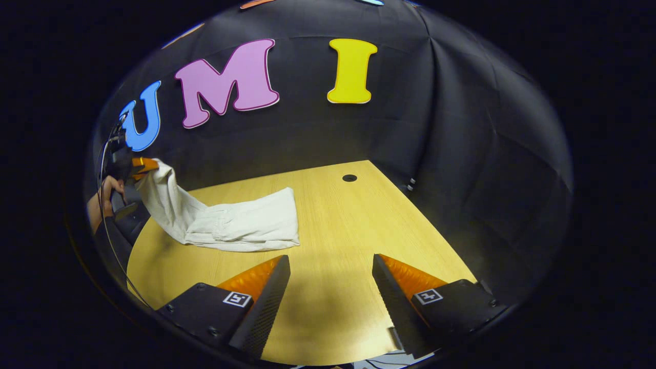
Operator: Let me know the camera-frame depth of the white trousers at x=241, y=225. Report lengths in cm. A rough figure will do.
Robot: 38 cm.
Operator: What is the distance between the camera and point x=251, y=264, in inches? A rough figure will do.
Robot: 13 in.
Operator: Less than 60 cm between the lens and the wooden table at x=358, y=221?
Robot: Yes.
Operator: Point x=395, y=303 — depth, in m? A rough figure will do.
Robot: 0.07 m.
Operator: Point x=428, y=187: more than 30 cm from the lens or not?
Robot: Yes.
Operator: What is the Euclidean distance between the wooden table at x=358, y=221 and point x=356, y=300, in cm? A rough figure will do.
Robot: 24 cm.
